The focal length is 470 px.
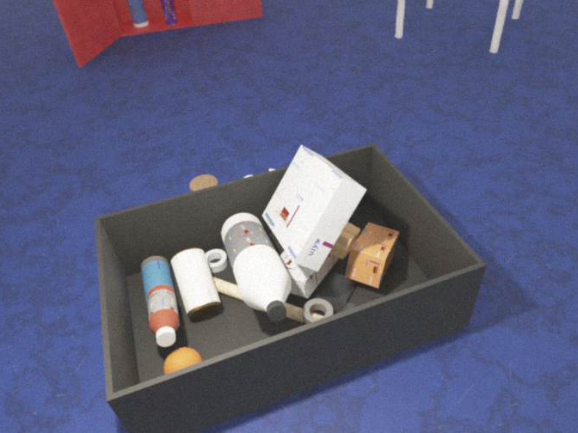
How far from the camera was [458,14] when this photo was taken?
2.053 m

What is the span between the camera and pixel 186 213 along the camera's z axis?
3.218ft

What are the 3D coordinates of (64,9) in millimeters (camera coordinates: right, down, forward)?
(-823, -762, 1770)

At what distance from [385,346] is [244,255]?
0.959ft

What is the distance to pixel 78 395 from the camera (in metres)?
0.835

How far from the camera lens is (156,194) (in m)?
1.245

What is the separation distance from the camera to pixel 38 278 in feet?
3.454

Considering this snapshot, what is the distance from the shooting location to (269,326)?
0.904 meters

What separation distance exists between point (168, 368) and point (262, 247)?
25.6 cm

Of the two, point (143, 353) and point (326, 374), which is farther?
point (143, 353)

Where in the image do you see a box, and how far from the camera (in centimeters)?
[372,254], 88.0 centimeters

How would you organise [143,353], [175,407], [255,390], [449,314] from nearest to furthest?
[175,407], [255,390], [449,314], [143,353]

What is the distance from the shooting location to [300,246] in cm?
80.9

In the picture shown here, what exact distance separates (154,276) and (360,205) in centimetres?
50.3

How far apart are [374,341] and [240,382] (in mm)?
230

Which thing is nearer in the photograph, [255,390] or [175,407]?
[175,407]

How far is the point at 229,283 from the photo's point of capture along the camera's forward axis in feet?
3.156

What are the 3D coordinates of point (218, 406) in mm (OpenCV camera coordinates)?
(-110, 297, 741)

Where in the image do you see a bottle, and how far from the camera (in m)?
(256, 265), 0.791 m
